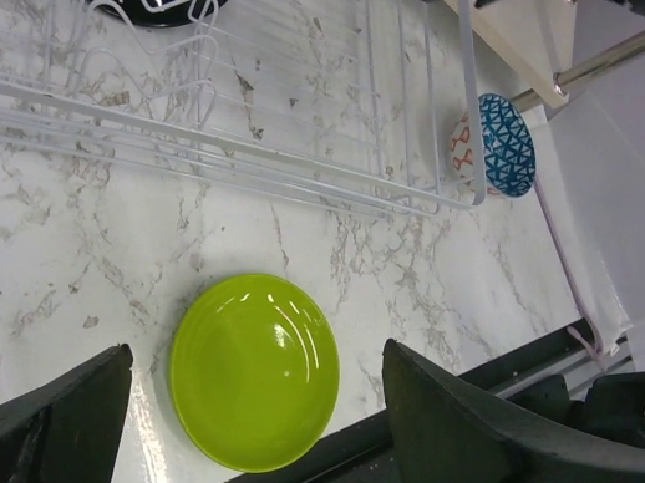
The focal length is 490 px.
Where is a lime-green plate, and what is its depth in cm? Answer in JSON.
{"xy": [255, 365], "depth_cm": 38.7}
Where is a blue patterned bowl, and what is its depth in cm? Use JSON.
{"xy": [509, 156], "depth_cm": 56.5}
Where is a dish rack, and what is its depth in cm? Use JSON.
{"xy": [296, 97], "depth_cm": 45.5}
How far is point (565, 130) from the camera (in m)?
0.708
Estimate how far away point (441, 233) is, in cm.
53.6
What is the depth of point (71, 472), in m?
0.102
